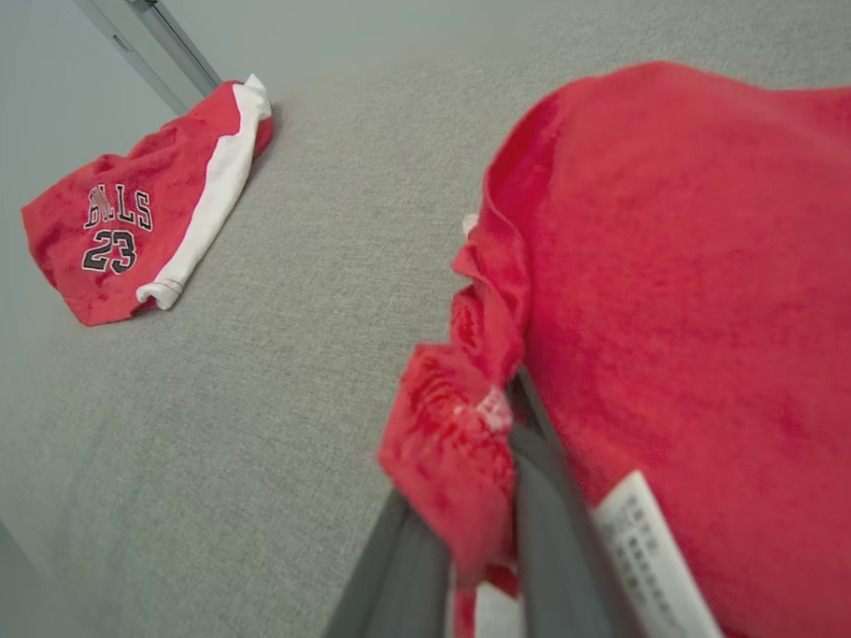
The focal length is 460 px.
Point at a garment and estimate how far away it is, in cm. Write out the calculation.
Location: (125, 222)
Edges: (50, 282), (250, 164)
Apparent span = sqrt((250 - 50)**2 + (282 - 164)**2) = 232 px
Actual span ~ 16.9 cm
Distance from the camera = focal length * actual span / apparent span = 460 * 16.9 / 232 = 33.5 cm
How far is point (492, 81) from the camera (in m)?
0.27
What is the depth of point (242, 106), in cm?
38.0
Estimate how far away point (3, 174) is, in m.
0.75
